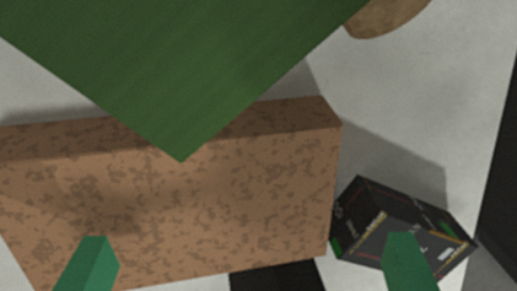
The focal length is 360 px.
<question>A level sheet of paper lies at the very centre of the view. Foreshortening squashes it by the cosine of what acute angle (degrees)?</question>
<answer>36°</answer>
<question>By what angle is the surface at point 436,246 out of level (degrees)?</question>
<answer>0°</answer>
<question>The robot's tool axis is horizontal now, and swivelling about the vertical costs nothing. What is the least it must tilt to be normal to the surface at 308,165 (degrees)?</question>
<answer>90°</answer>
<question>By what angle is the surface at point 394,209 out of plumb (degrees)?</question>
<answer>1°</answer>
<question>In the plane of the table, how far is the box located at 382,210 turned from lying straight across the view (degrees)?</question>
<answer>31°</answer>
